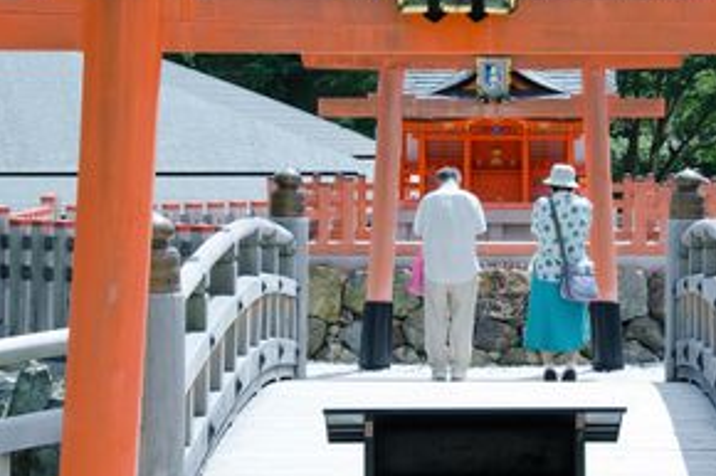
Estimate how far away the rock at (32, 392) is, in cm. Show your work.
Edges: (38, 362), (26, 413)
True span ≈ 32.9 cm
Span in the image = √((38 - 26)² + (413 - 362)²) = 52 px
Focal length ≈ 1950 px
Distance from the camera = focal length × true span / span in the image = 1950 × 32.9 / 52 = 1233.8 cm
